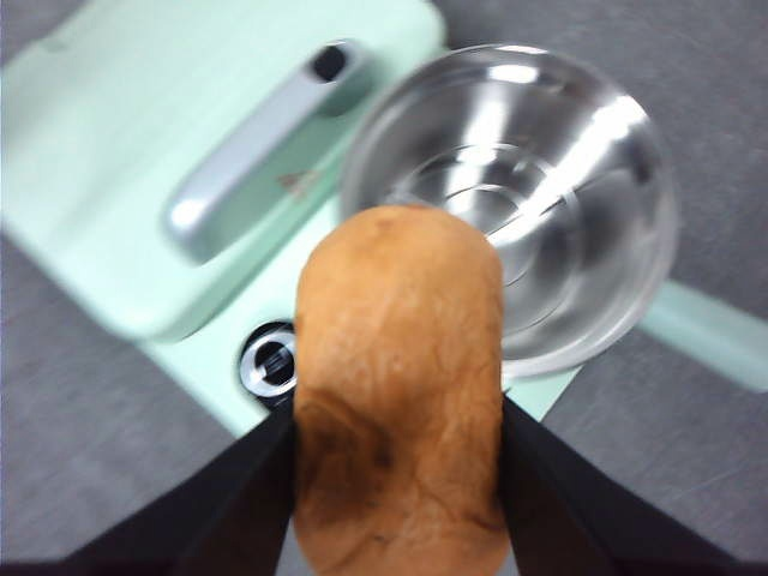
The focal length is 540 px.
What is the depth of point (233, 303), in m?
0.315
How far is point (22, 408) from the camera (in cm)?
35.2
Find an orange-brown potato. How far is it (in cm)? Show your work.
Position in the image: (397, 385)
Opposite edges: (295, 392), (500, 389)
Apparent size = sqrt((500 - 295)^2 + (392 - 389)^2) = 205 px
Actual size ≈ 4.2 cm
Distance = focal length * actual size / apparent size = 540 * 4.2 / 205 = 11.1 cm
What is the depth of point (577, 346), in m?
0.239
